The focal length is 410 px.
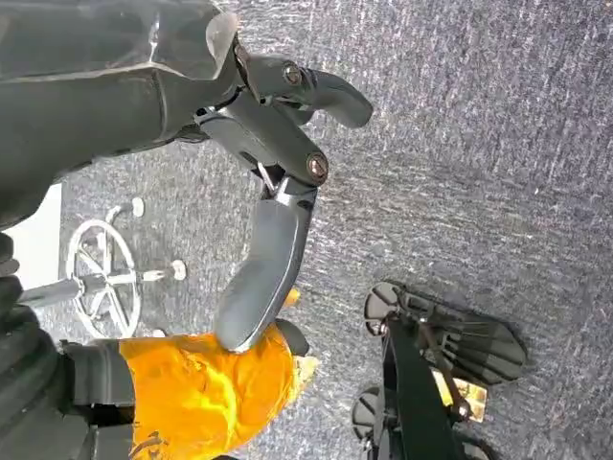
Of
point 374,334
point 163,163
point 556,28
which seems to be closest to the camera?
point 556,28

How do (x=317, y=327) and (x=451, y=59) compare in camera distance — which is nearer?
(x=451, y=59)

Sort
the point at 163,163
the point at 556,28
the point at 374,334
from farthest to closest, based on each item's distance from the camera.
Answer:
the point at 163,163 > the point at 374,334 > the point at 556,28

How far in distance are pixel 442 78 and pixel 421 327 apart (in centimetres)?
35.5

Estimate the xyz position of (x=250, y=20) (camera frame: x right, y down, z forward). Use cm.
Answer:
(-10.4, -38.7, 75.6)

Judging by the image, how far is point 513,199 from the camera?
1.791ft

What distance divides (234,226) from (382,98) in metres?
0.383

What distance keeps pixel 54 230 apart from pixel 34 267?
12.5 centimetres

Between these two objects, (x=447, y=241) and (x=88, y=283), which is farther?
(x=88, y=283)

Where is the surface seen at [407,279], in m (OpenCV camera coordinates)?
(0.157, 0.077, 0.639)

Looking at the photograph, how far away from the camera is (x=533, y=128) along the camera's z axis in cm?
52.5

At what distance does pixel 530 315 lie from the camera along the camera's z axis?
0.548 metres

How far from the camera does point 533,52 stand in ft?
1.696

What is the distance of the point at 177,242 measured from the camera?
0.925 metres

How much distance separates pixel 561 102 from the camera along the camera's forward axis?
1.662 ft

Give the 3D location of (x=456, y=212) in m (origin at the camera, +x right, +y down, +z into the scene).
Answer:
(0.214, -0.025, 0.588)

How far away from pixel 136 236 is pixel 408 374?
2.597 feet

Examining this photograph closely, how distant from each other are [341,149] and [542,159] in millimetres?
294

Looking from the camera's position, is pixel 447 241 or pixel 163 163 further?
pixel 163 163

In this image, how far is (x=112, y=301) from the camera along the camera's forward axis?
0.997 metres

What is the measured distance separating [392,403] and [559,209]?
33.3cm

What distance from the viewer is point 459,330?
585 mm

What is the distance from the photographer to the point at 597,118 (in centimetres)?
48.8
